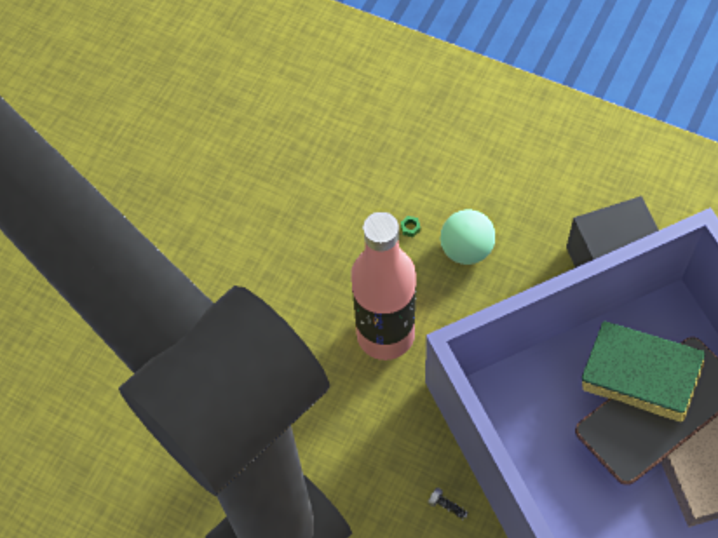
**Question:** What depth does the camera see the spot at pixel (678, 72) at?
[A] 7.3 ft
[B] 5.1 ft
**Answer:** A

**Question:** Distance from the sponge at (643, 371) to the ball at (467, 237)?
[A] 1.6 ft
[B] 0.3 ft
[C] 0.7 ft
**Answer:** C

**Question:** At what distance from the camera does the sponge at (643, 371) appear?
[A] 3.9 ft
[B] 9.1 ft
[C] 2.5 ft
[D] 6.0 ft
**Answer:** A

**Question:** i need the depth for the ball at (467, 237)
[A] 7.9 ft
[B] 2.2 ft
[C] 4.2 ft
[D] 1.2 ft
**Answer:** C

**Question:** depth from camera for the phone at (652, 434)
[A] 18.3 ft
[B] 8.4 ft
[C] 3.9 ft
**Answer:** C

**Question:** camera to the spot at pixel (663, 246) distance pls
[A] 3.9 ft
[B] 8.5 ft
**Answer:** A

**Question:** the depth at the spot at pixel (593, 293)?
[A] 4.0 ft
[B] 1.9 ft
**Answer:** A

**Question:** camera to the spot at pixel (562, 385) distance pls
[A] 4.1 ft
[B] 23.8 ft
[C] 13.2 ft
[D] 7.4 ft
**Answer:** A

